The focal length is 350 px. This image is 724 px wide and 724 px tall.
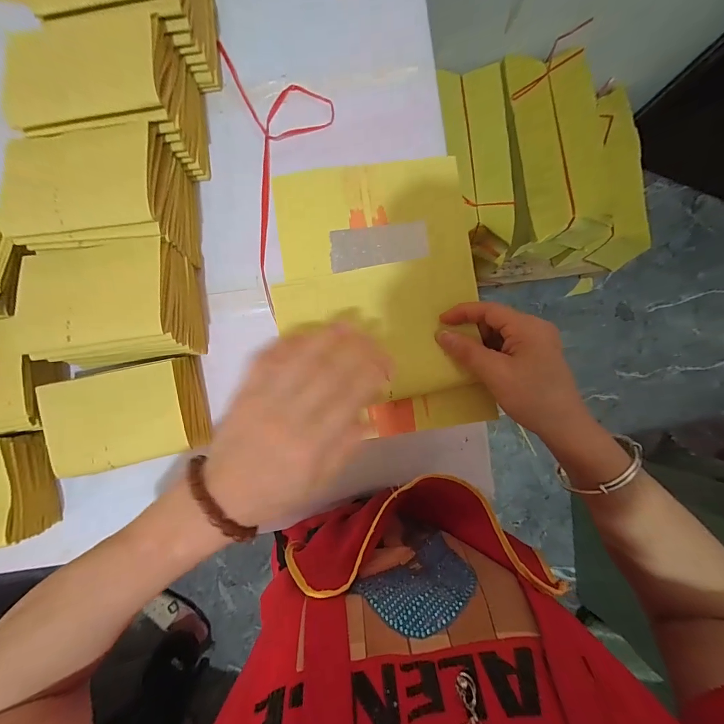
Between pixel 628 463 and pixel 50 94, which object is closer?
pixel 628 463

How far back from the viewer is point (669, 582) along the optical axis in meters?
0.244

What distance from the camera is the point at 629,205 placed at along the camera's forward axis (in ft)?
3.802

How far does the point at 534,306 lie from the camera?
1408 mm

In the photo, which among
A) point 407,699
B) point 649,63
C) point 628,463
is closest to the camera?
point 407,699

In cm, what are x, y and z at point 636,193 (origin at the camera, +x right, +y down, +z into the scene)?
(88.8, -54.6, 113.4)

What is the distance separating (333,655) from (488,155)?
3.603ft

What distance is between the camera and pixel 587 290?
4.715 ft

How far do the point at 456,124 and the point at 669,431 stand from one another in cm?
143.7

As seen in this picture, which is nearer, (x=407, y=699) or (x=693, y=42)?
(x=407, y=699)

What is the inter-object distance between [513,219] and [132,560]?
1.051m

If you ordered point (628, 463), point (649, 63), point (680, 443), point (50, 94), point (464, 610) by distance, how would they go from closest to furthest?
1. point (464, 610)
2. point (628, 463)
3. point (50, 94)
4. point (649, 63)
5. point (680, 443)

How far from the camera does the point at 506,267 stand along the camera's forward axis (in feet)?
4.220

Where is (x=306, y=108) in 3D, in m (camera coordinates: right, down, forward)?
(-0.076, -0.347, 0.479)

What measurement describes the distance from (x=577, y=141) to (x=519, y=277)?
1.455ft

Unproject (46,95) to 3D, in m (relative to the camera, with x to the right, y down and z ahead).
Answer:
(-0.360, -0.303, 0.399)

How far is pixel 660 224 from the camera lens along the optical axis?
151.1 cm

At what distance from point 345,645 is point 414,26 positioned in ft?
2.335

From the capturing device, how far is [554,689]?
168 mm

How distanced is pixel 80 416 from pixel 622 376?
5.471 feet

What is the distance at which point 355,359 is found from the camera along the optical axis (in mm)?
216

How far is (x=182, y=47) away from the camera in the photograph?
1.391 feet

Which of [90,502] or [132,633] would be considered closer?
[90,502]
